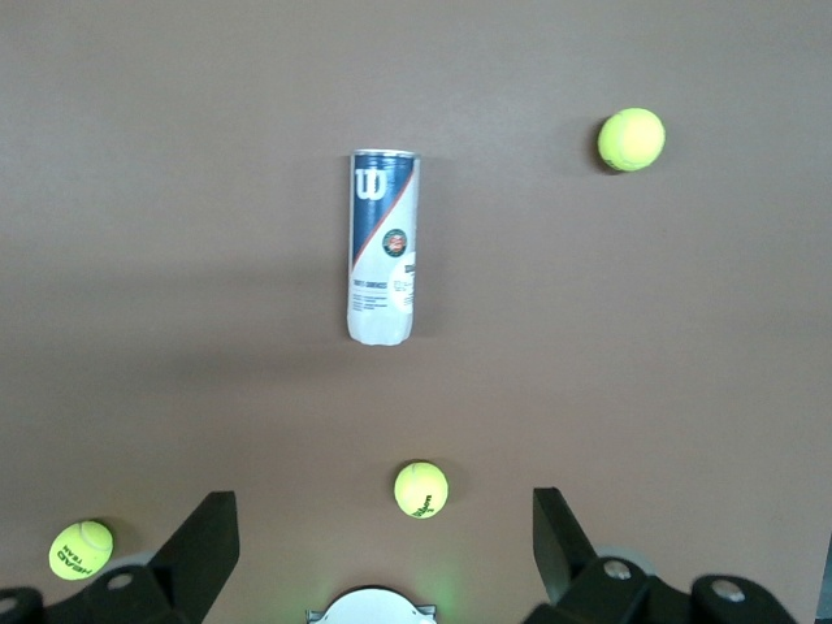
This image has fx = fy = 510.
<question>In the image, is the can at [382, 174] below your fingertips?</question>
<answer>No.</answer>
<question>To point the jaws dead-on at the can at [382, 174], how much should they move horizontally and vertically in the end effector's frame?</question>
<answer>23 millimeters left; 160 millimeters up.</answer>
